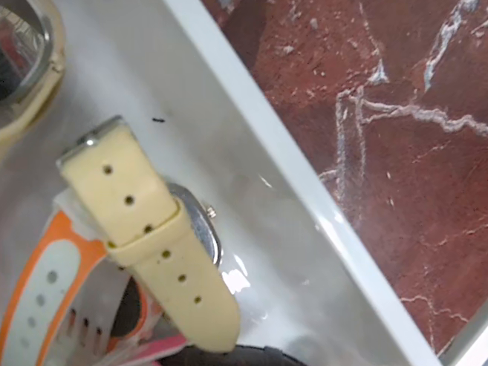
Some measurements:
**Question:** Laying a cloth over one half of the frame, left or right, which half leaves the cream-strapped watch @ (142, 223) uncovered?
**Answer:** Right

**Question:** Poking the cream-strapped watch so it moves away from the image's vertical centre line: right or left side?
**Answer:** Right

